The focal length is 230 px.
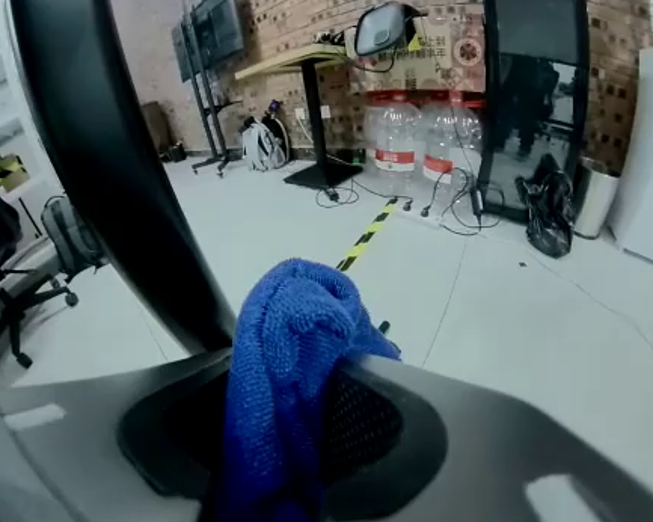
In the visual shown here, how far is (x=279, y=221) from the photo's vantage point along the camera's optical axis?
38.18 inches

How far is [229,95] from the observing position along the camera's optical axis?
64.36 inches

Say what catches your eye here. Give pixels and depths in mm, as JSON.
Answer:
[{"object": "blue cloth", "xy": [285, 311], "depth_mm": 86}]

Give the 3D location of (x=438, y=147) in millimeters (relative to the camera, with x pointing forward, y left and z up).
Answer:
(796, -439, 423)

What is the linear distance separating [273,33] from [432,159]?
1.380m

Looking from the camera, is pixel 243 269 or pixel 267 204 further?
pixel 267 204

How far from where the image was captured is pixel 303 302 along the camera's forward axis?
0.288 feet

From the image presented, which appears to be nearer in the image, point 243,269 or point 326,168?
point 243,269

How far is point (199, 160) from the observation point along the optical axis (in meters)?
2.217

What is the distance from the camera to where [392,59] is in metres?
0.687

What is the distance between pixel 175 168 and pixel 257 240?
2.316 meters

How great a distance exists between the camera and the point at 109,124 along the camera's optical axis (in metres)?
0.049

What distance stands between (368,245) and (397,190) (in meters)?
0.377

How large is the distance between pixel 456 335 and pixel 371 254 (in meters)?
0.349

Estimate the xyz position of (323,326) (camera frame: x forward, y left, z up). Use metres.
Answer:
(0.087, 0.001, -0.025)

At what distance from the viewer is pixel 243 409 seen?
0.073 metres

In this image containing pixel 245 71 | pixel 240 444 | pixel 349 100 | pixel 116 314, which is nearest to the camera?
pixel 240 444

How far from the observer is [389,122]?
0.850 meters
